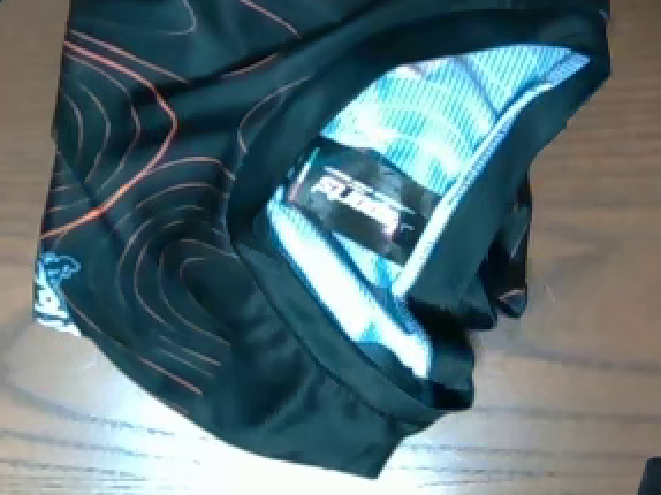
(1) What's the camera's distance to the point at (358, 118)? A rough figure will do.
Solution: 11 inches
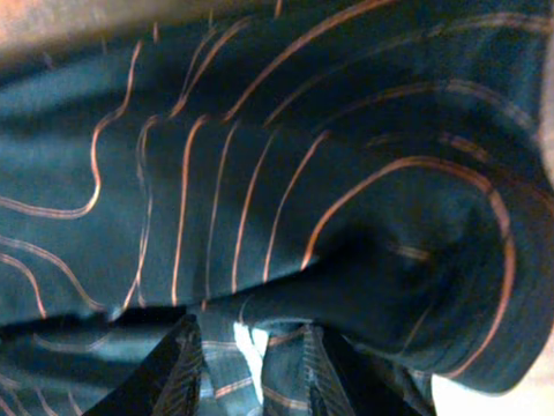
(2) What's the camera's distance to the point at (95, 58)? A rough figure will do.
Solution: 3 inches
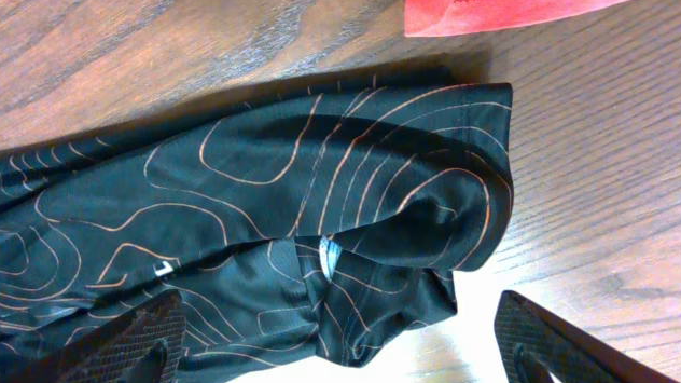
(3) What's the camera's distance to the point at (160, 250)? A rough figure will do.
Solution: 8 inches
